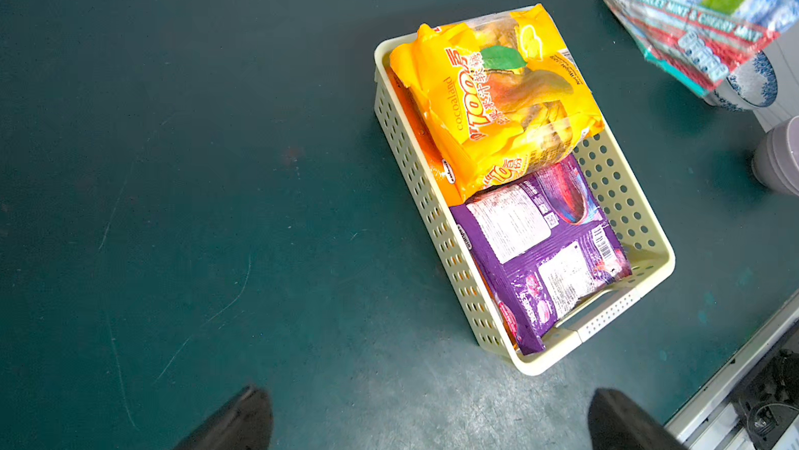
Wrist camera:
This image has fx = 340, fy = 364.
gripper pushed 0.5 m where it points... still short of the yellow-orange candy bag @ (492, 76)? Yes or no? No.
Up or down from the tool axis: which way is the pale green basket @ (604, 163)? Down.
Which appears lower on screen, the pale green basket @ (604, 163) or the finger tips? The finger tips.
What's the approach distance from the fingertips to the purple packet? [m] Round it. ~0.20 m.
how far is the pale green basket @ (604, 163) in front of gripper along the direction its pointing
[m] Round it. ~0.29 m.
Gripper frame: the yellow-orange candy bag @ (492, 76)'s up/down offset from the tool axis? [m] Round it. Up: 0.05 m.
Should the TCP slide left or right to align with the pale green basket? Right.
